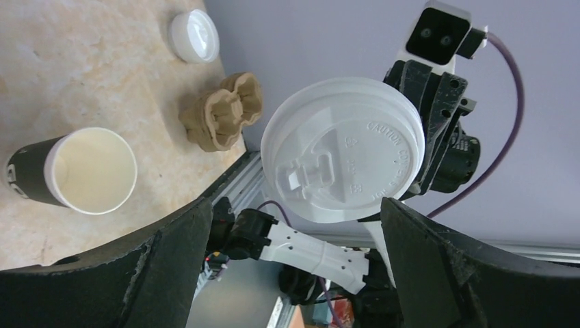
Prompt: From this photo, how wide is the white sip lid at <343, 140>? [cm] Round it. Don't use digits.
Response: Nine centimetres

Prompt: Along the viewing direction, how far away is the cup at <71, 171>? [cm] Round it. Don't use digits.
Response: Thirty-seven centimetres

